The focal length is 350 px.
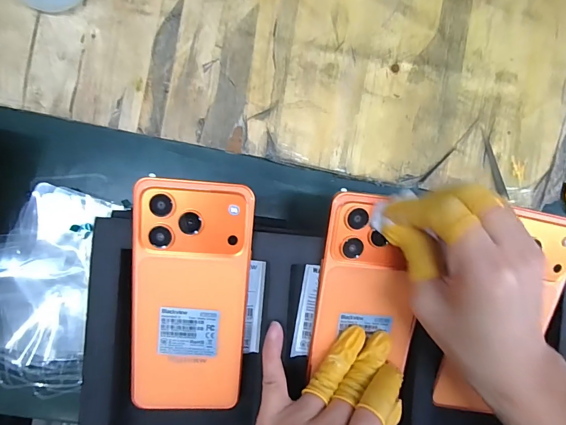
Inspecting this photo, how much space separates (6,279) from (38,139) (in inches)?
5.55

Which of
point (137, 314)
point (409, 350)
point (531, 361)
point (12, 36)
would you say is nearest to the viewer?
point (531, 361)

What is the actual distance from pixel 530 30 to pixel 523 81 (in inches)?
2.45

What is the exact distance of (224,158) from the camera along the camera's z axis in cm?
36.4

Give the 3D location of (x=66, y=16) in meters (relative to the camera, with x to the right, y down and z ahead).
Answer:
(-0.220, -0.198, 0.353)

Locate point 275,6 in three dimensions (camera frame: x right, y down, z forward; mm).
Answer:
(-9, -218, 380)

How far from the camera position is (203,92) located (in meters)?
0.363

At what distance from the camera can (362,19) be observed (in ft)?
1.295

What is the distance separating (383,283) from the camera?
249mm

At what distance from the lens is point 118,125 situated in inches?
13.86

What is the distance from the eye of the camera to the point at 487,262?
177mm

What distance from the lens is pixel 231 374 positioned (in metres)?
0.239

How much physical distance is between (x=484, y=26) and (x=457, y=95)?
0.283 feet

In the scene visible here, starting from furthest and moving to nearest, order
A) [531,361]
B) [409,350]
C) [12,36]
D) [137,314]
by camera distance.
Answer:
[12,36]
[409,350]
[137,314]
[531,361]

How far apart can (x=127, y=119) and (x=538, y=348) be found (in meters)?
0.381

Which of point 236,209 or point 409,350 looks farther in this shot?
point 409,350

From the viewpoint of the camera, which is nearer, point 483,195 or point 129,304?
point 483,195

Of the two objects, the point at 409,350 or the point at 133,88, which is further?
the point at 133,88

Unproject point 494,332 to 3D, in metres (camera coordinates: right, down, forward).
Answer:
(0.112, 0.064, 0.186)

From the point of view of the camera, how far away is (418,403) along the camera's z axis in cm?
26.3

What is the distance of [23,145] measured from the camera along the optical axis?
0.342 metres

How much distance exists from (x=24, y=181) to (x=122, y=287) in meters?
0.216

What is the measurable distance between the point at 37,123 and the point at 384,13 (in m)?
0.386
